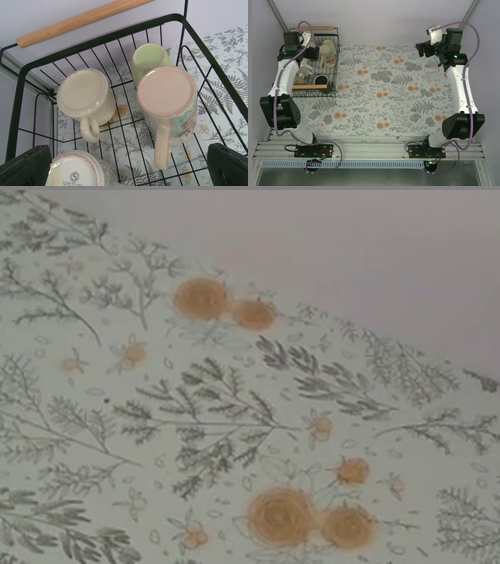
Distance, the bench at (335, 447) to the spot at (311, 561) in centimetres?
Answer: 7.9
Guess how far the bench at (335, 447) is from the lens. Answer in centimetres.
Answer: 51.4
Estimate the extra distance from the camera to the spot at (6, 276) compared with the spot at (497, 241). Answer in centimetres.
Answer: 14.3
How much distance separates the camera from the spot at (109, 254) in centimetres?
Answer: 61.0
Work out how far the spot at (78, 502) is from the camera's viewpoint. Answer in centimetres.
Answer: 49.5
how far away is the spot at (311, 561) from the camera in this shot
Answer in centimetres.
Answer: 47.1
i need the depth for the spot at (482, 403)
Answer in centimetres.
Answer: 53.4
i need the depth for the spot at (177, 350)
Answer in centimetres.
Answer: 56.0
